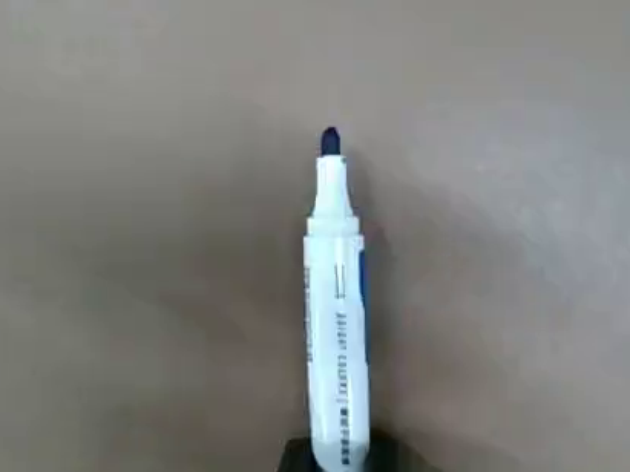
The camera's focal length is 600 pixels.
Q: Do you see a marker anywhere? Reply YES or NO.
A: YES
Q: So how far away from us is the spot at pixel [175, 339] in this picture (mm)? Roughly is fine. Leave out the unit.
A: 160
